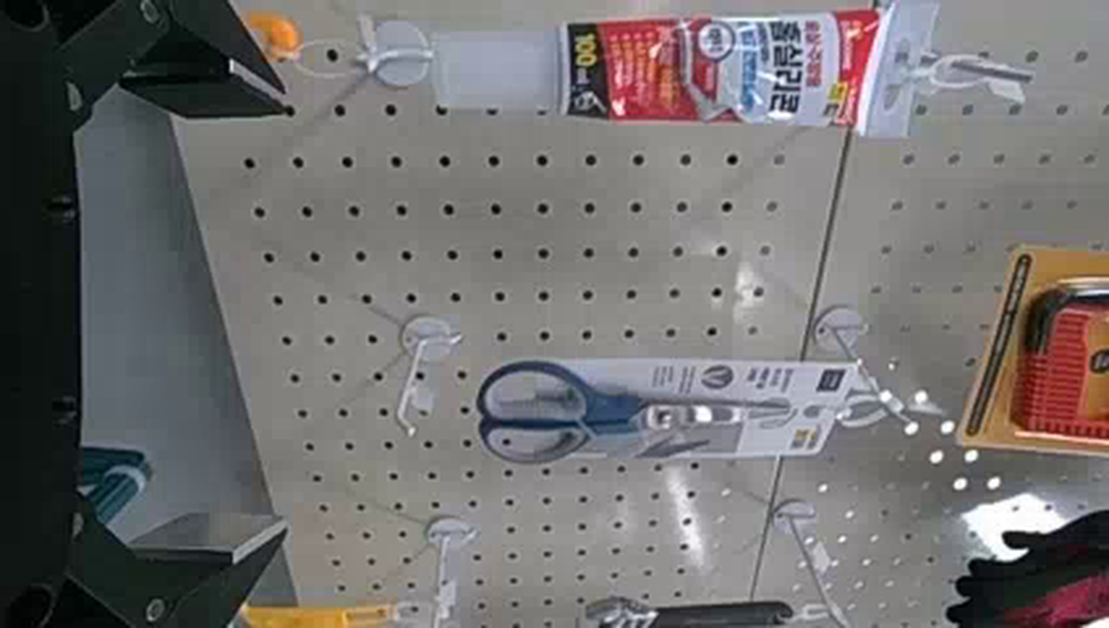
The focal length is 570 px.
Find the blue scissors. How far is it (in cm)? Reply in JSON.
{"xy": [571, 414], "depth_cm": 30.4}
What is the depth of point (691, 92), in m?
0.24
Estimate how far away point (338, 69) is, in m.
0.32
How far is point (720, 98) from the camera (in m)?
0.24
